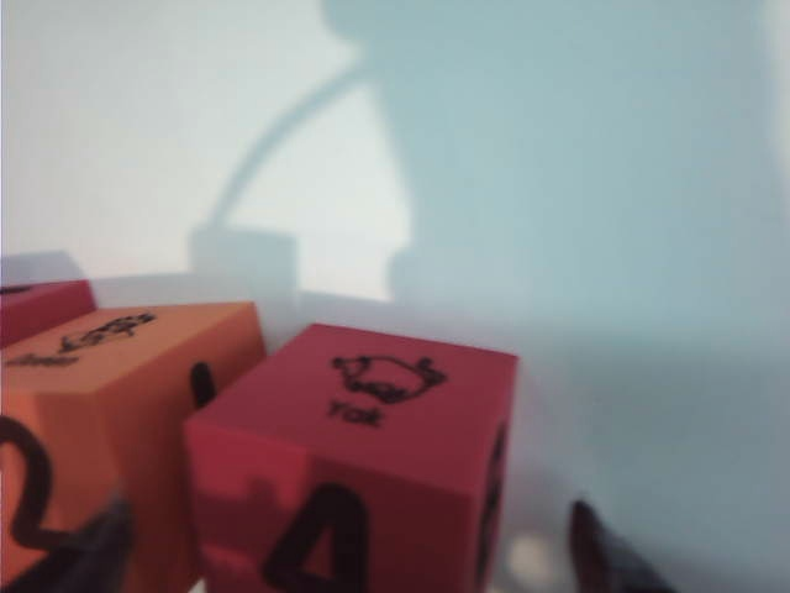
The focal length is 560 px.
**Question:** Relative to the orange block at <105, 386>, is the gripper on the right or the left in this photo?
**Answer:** Right

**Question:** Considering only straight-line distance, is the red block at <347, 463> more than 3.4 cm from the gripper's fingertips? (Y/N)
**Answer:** N

